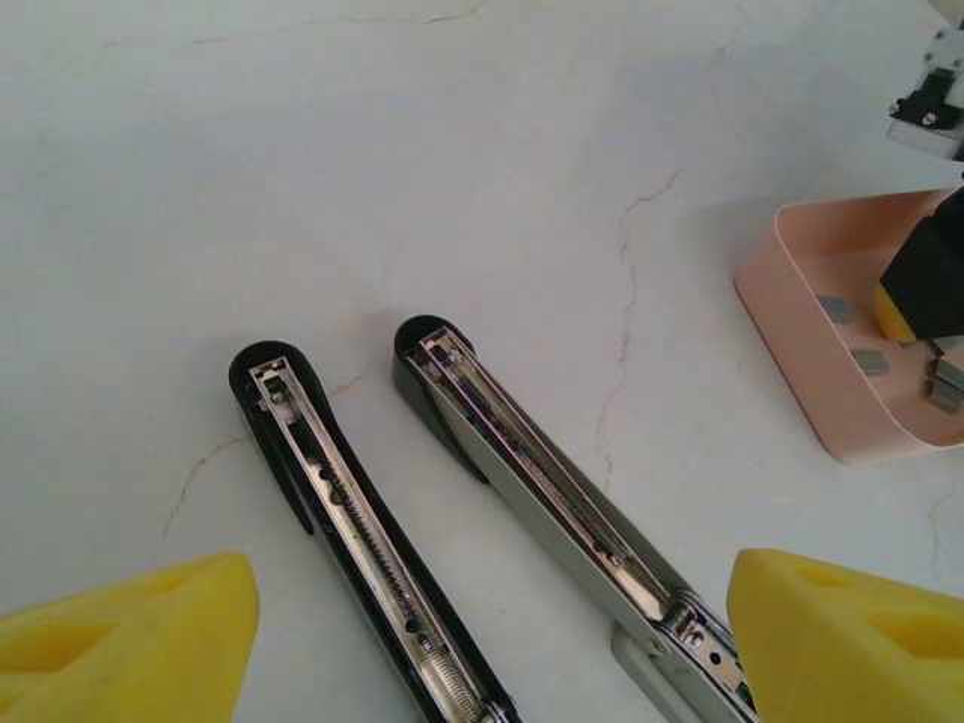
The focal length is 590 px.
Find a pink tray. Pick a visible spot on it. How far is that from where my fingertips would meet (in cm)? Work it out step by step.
Where the fingertips would meet: at (492, 581), depth ≈ 9.4 cm
Pink tray: at (832, 247), depth ≈ 33.6 cm
Ahead = object depth − fingertip depth = 33.6 − 9.4 = 24.2 cm
Right of the fingertips ≈ 19.8 cm
Down from the fingertips ≈ -10.0 cm
Distance = √(ahead² + right² + down²) = √(24.2² + 19.8² + (-10.0)²) = 32.8 cm
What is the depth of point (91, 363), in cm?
21.7
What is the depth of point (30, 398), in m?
0.206
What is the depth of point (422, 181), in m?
0.297
